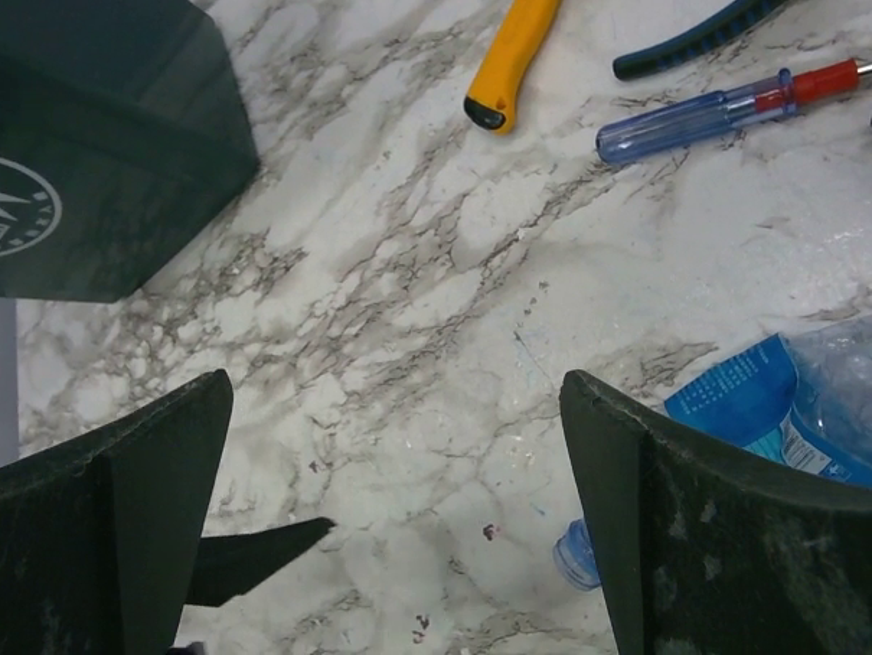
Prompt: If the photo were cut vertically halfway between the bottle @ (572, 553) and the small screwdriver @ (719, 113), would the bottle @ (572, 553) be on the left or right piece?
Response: Left

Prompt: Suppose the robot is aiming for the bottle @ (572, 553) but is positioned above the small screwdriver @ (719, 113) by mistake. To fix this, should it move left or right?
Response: Left

